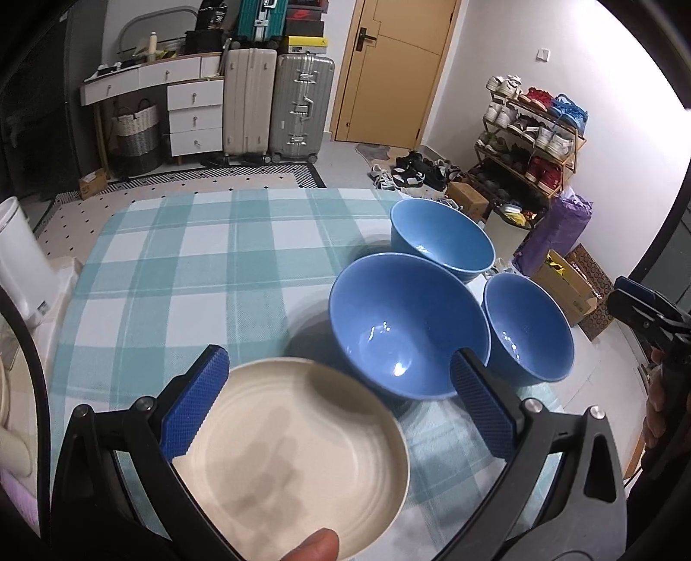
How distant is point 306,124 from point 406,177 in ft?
2.87

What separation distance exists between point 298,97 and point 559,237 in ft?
6.52

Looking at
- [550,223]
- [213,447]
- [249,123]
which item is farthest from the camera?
[249,123]

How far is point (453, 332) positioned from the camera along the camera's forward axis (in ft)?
1.05

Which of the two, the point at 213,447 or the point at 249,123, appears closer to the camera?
the point at 213,447

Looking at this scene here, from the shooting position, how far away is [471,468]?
0.23m

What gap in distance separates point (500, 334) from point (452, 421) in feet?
0.56

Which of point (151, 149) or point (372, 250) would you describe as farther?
point (151, 149)

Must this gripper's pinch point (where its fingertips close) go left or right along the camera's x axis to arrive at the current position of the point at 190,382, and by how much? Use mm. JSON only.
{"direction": "left", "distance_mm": 51}

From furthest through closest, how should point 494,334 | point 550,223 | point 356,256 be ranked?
point 550,223 > point 356,256 > point 494,334

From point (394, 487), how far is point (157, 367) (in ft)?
1.02

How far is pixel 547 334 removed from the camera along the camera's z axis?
0.33 metres

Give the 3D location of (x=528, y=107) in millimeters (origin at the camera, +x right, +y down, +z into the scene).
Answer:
(1316, -1119, 1197)

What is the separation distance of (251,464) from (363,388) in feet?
0.48

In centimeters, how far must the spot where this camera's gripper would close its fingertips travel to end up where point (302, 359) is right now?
15.1

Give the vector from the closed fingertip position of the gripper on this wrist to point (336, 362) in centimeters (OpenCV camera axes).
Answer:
(-0.2, 8.6, 19.5)

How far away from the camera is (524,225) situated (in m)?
1.23

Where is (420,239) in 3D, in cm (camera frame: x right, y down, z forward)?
(16.1, -5.8, 49.5)

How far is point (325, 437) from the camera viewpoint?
241 mm

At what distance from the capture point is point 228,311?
1.146 ft

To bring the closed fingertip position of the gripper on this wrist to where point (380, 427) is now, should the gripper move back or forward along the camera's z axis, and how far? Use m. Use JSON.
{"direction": "forward", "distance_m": 0.111}

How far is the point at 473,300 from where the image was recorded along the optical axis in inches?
12.13

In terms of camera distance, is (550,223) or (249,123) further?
(249,123)

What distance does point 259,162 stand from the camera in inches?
72.70

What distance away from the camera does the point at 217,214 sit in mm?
501

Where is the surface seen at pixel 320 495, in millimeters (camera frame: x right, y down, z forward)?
(-18, 231, 195)

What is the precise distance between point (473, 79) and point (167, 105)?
2715 millimetres
